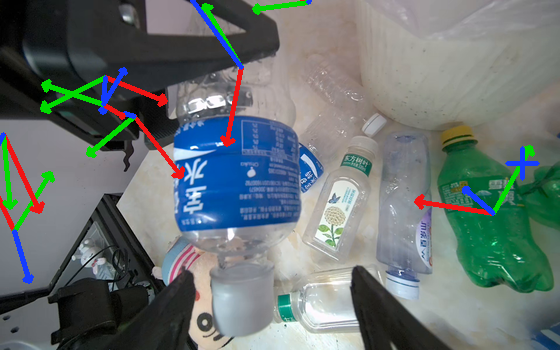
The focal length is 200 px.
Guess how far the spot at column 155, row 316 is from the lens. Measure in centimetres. 6.7
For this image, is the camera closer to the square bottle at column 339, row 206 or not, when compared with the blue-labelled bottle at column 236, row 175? No
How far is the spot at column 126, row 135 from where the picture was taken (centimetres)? 10.9
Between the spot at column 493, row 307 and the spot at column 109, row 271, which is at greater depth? spot at column 109, row 271
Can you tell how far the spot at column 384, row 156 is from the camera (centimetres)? 27.4
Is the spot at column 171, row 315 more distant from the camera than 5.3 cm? Yes
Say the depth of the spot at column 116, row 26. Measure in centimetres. 6.2
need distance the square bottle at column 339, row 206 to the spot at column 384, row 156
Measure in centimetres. 10.0
